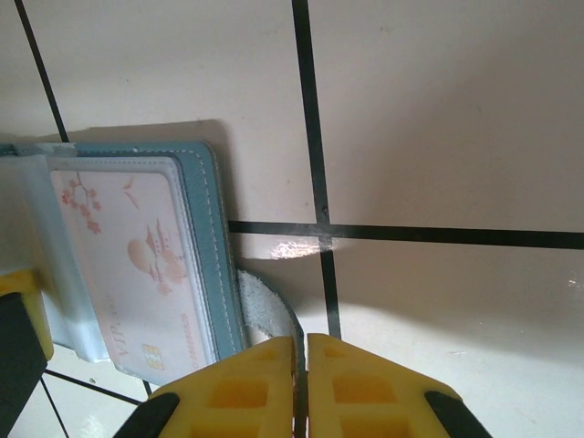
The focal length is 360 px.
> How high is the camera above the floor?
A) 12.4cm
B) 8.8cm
B
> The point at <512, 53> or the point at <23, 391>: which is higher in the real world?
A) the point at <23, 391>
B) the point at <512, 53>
A
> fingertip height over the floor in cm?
2.1cm
